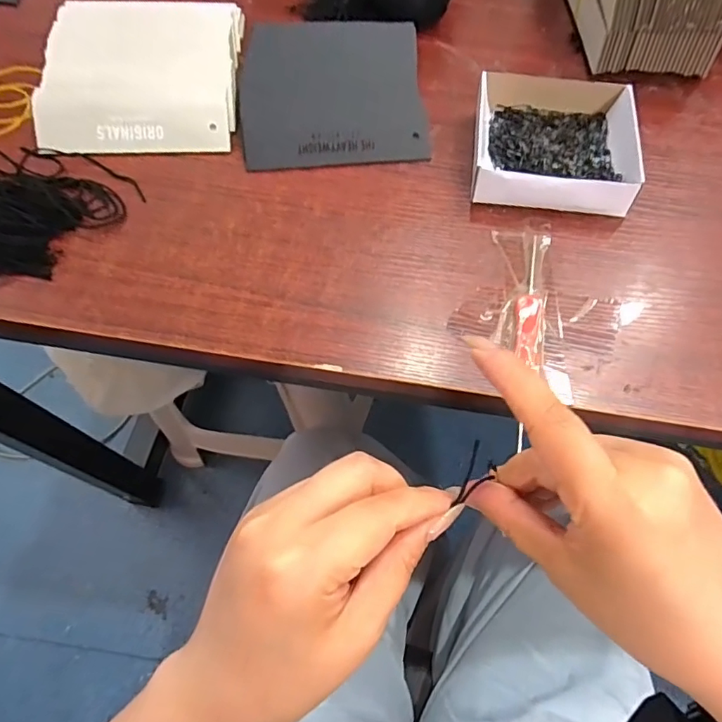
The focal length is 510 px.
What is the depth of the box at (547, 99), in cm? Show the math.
Edges: (473, 143), (641, 143)
Physical span ~ 11.5 cm
Span in pixels = 641 - 473 = 168 px
Depth = focal length * physical span / span in pixels = 510 * 11.5 / 168 = 34.9 cm
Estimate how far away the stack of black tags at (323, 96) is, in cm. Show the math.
Edges: (238, 111), (426, 111)
Physical span ~ 13.3 cm
Span in pixels = 426 - 238 = 188 px
Depth = focal length * physical span / span in pixels = 510 * 13.3 / 188 = 36.1 cm
